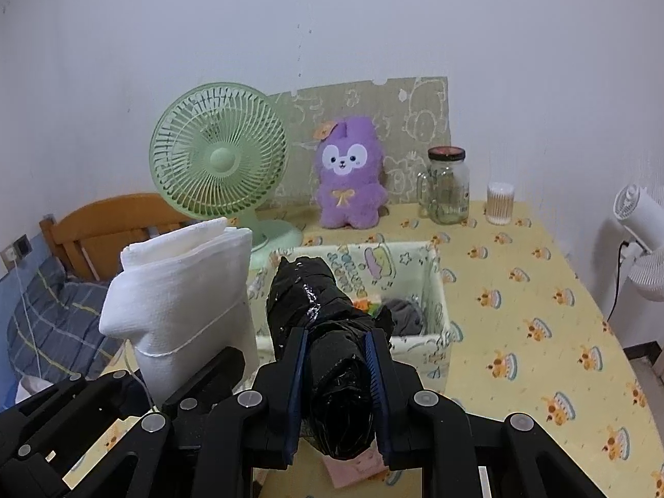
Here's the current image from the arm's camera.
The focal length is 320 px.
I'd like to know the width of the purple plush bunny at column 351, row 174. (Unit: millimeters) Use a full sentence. For the purple plush bunny at column 351, row 174, the width is 130 mm.
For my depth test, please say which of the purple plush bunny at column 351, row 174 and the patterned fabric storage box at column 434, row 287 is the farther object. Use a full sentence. Between the purple plush bunny at column 351, row 174 and the patterned fabric storage box at column 434, row 287, the more distant from the lens is the purple plush bunny.
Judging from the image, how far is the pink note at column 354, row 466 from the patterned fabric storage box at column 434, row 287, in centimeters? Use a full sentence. The pink note at column 354, row 466 and the patterned fabric storage box at column 434, row 287 sit about 18.1 cm from each other.
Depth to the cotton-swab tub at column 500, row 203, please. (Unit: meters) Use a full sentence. Measured from the camera, the cotton-swab tub at column 500, row 203 is 0.535 m away.
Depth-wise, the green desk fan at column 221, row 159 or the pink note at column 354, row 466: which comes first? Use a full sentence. Between the green desk fan at column 221, row 159 and the pink note at column 354, row 466, the lens is nearest to the pink note.
